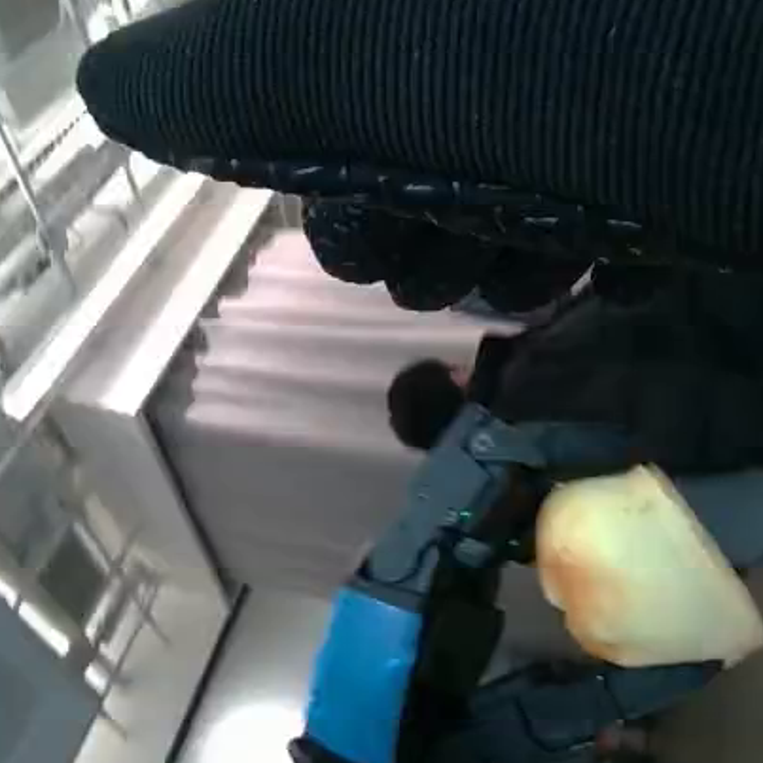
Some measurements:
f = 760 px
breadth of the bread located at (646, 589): 43 millimetres
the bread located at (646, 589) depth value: 179 millimetres
